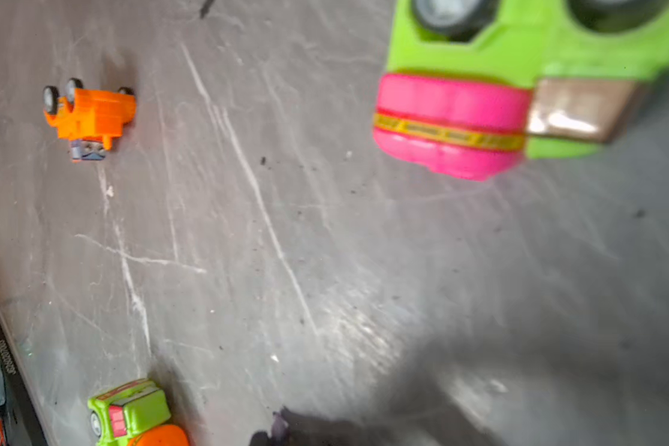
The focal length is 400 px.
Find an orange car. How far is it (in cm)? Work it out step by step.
Position in the image: (89, 117)
Edge pixels: (45, 119), (132, 119)
Apparent span = 132 - 45 = 87 px
Actual span ~ 4.4 cm
Distance from the camera = focal length * actual span / apparent span = 400 * 4.4 / 87 = 20.2 cm
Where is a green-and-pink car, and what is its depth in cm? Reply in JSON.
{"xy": [521, 72], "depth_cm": 6.6}
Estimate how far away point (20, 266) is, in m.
0.343
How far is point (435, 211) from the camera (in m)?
0.100
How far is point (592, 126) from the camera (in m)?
0.061
